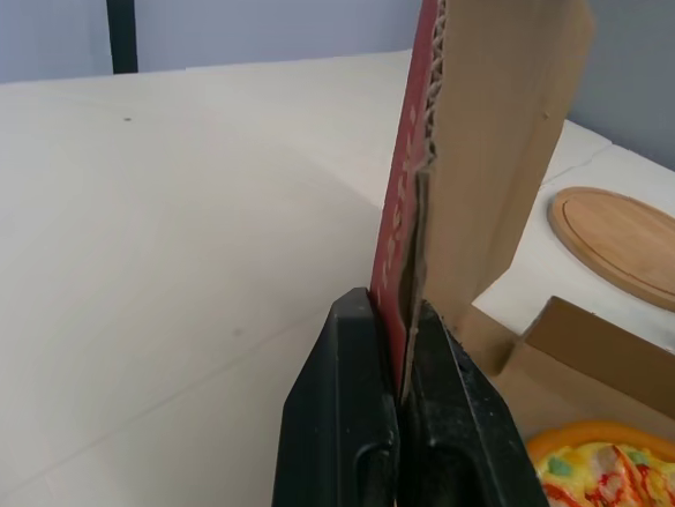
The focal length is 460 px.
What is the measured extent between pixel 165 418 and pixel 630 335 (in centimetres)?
27.9

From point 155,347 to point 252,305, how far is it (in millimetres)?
64

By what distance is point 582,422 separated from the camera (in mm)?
249

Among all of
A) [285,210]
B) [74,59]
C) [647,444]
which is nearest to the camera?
[647,444]

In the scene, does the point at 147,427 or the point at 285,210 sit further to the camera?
the point at 285,210

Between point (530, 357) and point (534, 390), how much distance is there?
0.026 m

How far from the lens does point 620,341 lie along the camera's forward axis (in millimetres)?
284

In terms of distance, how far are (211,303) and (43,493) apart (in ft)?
0.424

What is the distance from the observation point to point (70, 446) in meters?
0.204

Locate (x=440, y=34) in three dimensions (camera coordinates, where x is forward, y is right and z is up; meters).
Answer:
(0.065, 0.015, 0.032)

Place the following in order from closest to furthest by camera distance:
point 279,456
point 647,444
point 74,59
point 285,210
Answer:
point 279,456, point 647,444, point 285,210, point 74,59

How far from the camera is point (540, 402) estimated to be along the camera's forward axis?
27.2cm

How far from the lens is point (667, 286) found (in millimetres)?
412

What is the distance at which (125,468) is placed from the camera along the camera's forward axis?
202 millimetres

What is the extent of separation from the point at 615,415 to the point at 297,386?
288 millimetres

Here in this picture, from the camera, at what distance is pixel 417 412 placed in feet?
0.202

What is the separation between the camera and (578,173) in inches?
23.84

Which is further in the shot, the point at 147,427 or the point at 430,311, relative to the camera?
the point at 147,427

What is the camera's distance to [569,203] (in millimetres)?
502

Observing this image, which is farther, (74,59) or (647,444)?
(74,59)

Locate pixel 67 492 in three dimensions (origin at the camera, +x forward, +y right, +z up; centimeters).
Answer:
(19.0, -11.7, -10.3)

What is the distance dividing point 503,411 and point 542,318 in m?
0.264

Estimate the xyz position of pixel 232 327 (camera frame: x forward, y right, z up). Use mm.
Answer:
(274, -64, -45)
